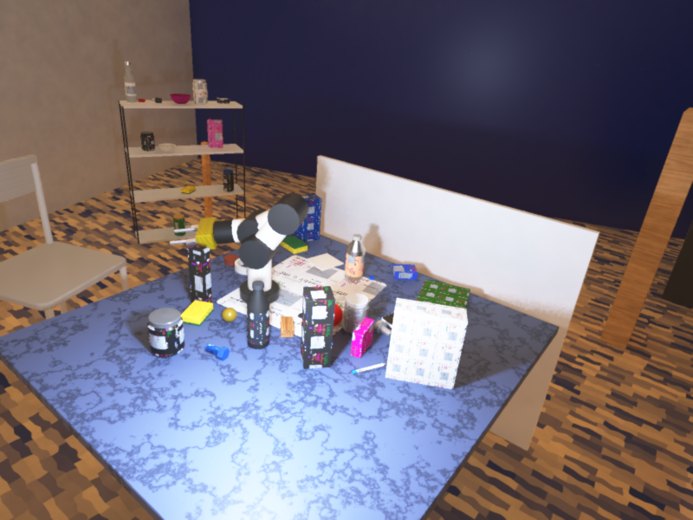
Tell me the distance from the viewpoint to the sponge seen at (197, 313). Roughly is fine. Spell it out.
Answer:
five feet
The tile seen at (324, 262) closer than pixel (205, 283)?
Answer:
no
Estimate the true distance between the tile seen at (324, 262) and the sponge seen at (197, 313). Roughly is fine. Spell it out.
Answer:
two feet
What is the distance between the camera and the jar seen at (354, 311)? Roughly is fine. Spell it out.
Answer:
four feet
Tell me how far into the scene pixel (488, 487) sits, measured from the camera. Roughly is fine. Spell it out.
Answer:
six feet
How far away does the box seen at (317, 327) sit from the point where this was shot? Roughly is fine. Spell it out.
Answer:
four feet
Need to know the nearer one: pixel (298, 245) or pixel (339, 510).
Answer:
pixel (339, 510)
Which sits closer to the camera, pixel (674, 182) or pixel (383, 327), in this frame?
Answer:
pixel (383, 327)
